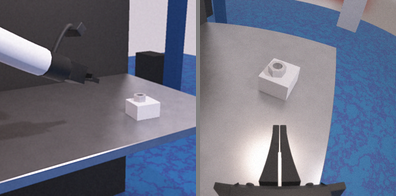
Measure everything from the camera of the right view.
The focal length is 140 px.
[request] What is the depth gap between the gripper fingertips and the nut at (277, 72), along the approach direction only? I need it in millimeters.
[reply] 210 millimeters
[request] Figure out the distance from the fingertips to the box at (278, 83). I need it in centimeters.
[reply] 20.1 centimeters
